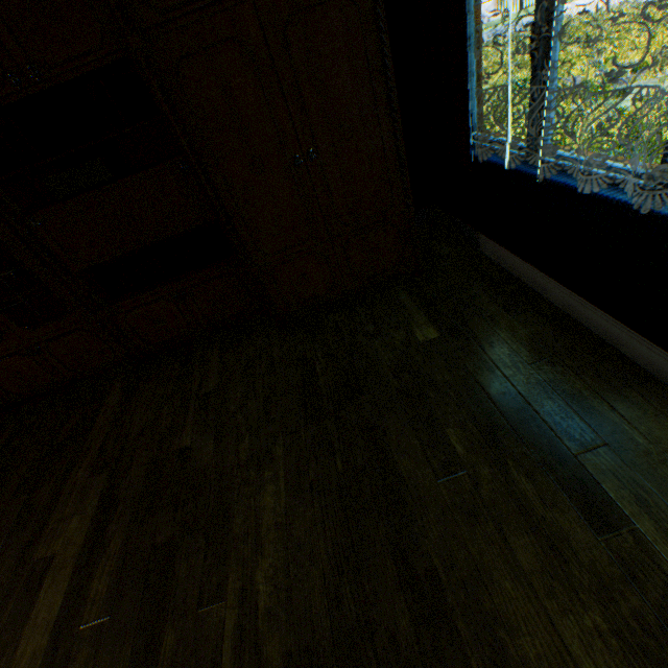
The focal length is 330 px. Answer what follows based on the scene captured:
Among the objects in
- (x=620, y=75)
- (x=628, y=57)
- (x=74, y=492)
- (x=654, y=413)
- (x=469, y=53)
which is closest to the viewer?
(x=654, y=413)

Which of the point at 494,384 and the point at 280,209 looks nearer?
the point at 494,384

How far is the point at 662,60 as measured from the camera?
266 inches

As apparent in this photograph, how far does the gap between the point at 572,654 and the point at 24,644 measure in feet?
7.74

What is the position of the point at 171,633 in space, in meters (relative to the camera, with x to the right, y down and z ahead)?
(-0.71, 1.31, 1.46)

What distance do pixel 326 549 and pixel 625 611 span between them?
1095 millimetres

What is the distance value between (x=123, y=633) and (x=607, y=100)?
10.2 m

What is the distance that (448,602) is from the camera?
127 centimetres

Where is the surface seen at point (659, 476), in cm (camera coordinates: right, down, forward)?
(133, 58, 137)

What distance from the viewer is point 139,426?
8.33ft

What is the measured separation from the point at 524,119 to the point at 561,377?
7.27 meters

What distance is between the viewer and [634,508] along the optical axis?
1315mm

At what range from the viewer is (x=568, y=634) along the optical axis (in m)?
1.12

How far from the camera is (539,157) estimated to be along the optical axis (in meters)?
2.08

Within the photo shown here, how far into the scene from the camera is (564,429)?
5.31 feet

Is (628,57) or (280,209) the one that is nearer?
(280,209)

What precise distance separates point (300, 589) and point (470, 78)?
3418 mm

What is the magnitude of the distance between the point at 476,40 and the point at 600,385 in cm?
261

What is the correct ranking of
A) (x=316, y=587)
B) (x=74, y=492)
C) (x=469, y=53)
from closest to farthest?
(x=316, y=587) < (x=74, y=492) < (x=469, y=53)

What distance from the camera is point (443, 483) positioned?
1593 millimetres

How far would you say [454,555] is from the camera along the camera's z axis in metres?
1.37

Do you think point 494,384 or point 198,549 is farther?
point 494,384

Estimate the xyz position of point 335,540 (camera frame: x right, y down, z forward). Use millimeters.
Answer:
(7, 954, 1546)
